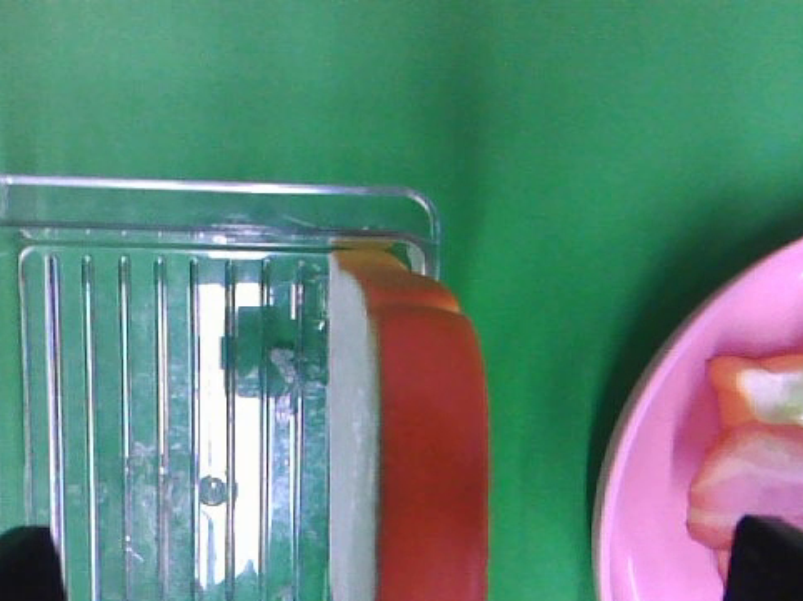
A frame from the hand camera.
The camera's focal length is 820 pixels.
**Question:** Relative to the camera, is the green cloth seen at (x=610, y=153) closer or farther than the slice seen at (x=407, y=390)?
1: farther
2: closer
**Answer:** 1

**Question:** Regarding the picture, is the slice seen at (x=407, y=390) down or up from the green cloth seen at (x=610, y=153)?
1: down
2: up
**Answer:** 1

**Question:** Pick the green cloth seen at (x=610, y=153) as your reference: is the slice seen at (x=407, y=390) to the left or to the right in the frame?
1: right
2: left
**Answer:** 2

